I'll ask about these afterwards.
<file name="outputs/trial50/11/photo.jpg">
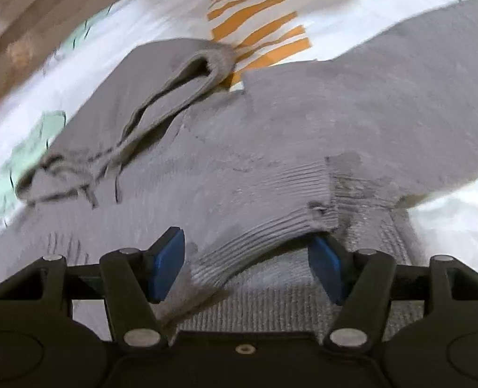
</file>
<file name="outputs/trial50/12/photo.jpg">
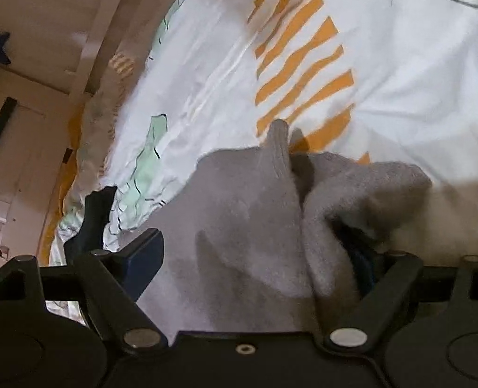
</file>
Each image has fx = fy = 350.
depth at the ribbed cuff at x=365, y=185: 11 cm
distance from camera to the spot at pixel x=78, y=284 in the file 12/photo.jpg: 8 cm
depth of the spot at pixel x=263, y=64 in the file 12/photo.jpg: 30 cm
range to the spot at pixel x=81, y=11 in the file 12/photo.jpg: 118 cm
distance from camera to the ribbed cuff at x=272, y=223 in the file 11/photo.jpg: 14 cm
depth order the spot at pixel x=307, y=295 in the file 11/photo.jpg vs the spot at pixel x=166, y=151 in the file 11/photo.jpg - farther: the spot at pixel x=166, y=151 in the file 11/photo.jpg
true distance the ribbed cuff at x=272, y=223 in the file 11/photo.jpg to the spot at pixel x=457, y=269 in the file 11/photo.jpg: 8 cm
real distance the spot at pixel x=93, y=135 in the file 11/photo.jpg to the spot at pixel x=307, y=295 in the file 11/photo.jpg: 30 cm
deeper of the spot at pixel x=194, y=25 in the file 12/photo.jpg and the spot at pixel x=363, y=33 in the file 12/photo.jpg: the spot at pixel x=194, y=25 in the file 12/photo.jpg
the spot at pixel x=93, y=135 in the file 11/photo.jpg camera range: 35 cm
